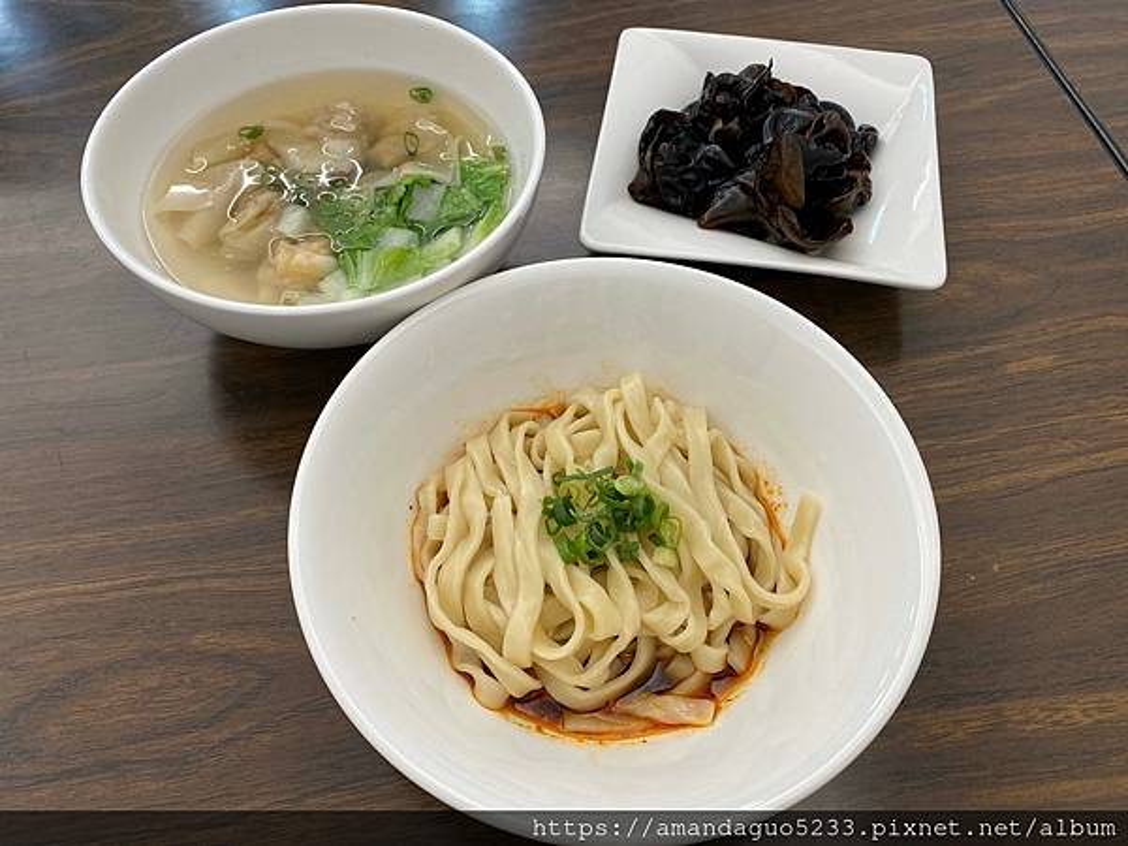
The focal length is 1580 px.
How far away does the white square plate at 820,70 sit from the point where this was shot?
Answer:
approx. 24.6 inches
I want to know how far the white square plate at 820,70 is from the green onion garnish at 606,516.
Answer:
approx. 9.3 inches
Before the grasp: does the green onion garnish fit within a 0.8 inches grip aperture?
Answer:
no
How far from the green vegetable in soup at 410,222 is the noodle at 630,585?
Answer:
approx. 6.2 inches
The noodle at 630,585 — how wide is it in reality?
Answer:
approx. 4.8 inches
